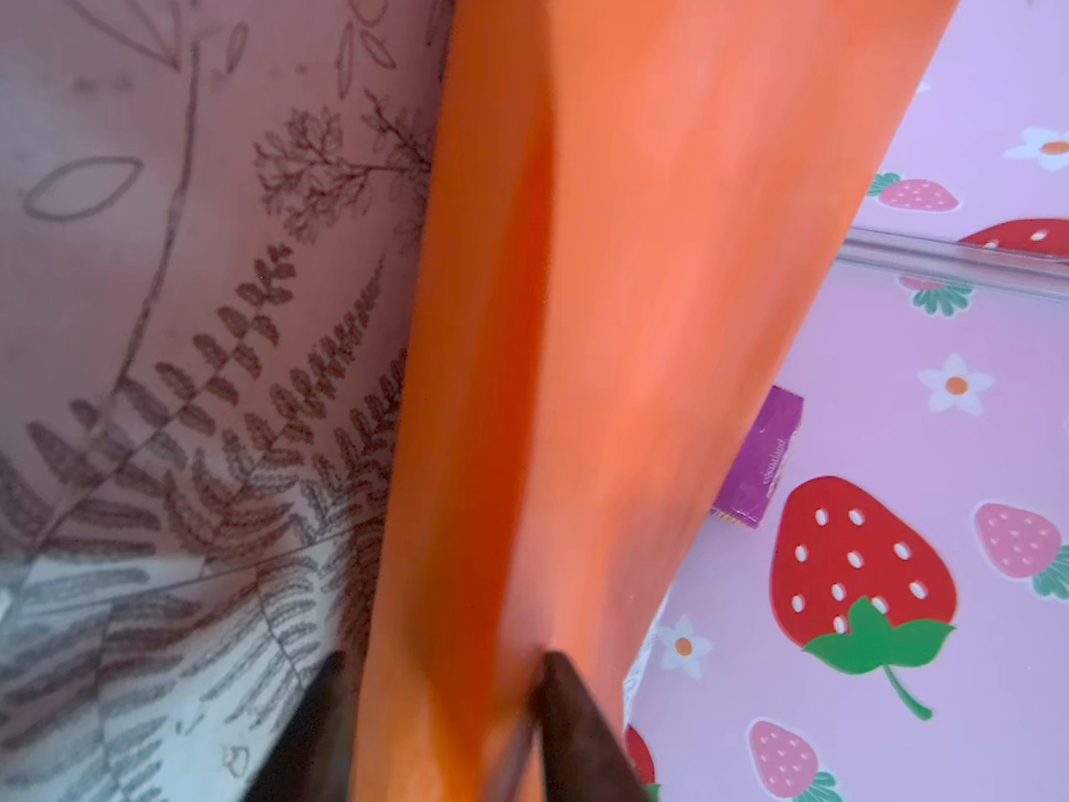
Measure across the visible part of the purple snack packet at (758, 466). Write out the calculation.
Physical span ≈ 12.9 cm
Edge pixels: (733, 521), (792, 393)
Span in the image = √((792 - 733)² + (521 - 393)²) = 141 px
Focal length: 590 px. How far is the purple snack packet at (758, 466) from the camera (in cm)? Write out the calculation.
Depth = focal length · physical span / span in the image = 590 · 12.9 / 141 = 54.0 cm
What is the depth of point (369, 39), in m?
0.09
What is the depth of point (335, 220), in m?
0.09
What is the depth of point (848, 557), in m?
0.63
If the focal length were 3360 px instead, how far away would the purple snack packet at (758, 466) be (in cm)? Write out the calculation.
Depth = focal length · physical span / span in the image = 3360 · 12.9 / 141 = 307.4 cm
